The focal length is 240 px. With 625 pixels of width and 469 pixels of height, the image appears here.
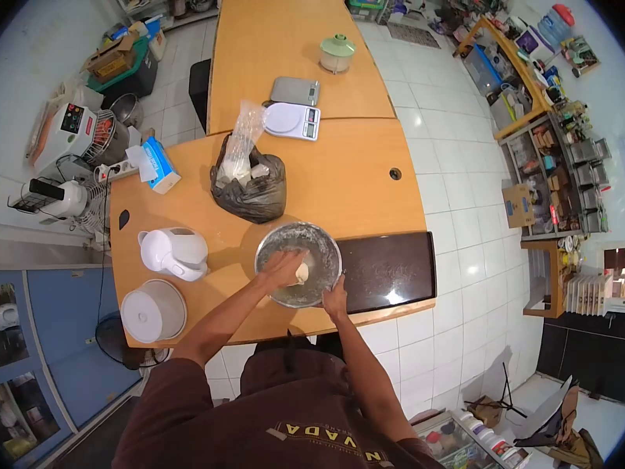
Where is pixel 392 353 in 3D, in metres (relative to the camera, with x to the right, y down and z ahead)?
(0.552, 0.805, 1.435)

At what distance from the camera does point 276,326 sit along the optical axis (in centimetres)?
71.4

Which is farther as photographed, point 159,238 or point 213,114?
point 213,114

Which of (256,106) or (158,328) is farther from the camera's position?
(256,106)

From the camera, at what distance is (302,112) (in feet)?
2.515

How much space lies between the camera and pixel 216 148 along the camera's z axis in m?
0.779

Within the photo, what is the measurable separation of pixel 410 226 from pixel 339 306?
1.362ft

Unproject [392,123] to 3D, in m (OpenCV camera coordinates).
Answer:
(0.306, -0.425, 0.810)

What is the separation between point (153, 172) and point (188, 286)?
1.288 ft

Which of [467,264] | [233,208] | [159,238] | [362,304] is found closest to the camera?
[159,238]

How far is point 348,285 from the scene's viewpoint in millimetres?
753

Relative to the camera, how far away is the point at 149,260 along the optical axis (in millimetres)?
503

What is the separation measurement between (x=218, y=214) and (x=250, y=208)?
13.8cm

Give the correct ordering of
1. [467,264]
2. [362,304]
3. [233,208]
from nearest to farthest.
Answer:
[233,208], [362,304], [467,264]

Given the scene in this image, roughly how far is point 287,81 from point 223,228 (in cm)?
60.7

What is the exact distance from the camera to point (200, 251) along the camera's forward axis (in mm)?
701

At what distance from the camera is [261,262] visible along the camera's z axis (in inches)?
26.49

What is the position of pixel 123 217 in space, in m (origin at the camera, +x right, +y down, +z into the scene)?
(-0.710, -0.073, 0.701)

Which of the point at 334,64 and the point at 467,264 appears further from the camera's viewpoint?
the point at 467,264

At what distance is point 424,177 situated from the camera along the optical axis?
1.621 meters

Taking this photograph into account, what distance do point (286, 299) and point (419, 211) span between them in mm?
555

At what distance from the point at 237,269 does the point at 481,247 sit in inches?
70.58

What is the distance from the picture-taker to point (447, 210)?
62.59 inches
